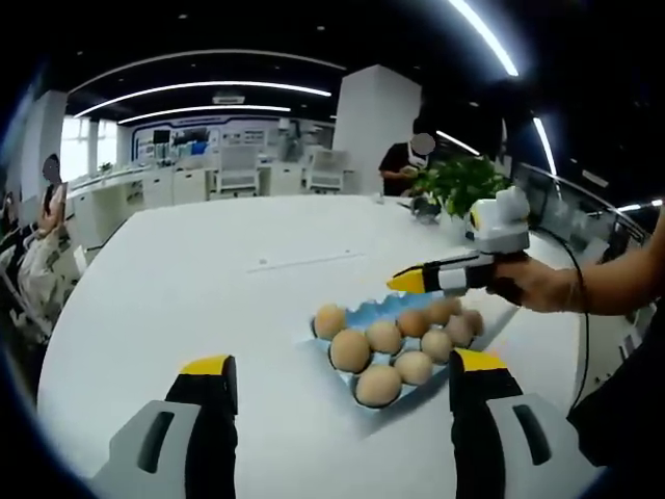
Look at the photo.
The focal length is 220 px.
The potted plant at (x=462, y=182) — depth? (in mm) A rough figure will do.

It's about 660 mm away.

please estimate depth for the blue egg tray at (x=366, y=310)
(in mm) A rough figure will do.

Around 305 mm.

is pixel (x=316, y=172) closer than 1200 mm to the camera

no

